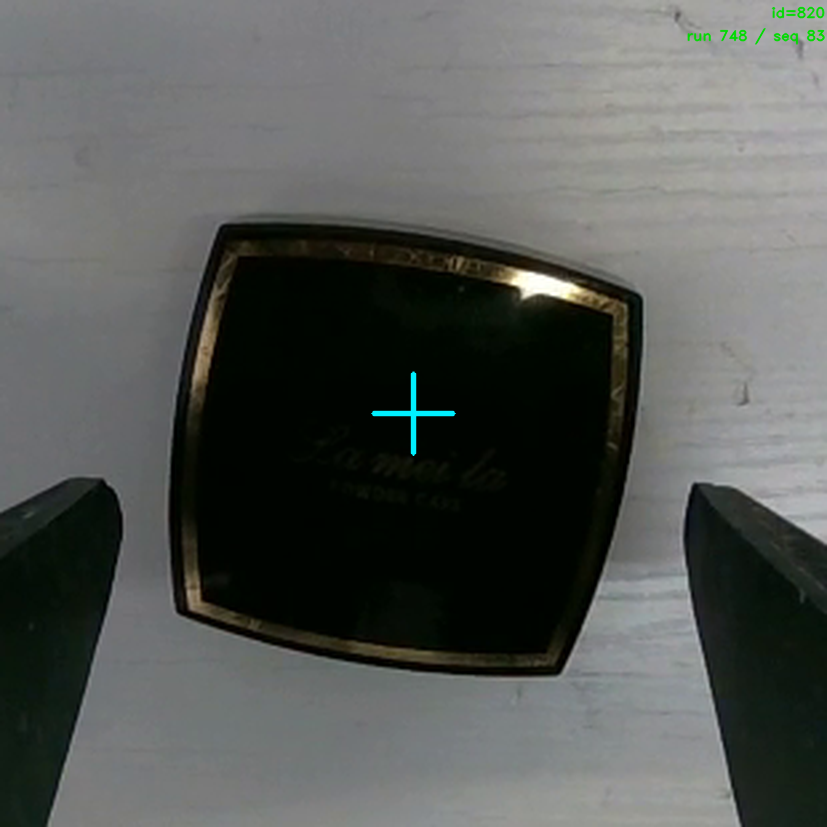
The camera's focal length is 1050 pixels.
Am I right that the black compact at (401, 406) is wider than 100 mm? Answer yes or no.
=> no
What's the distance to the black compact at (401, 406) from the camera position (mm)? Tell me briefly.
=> The z-distance from the camera to the black compact at (401, 406) is 152 mm.
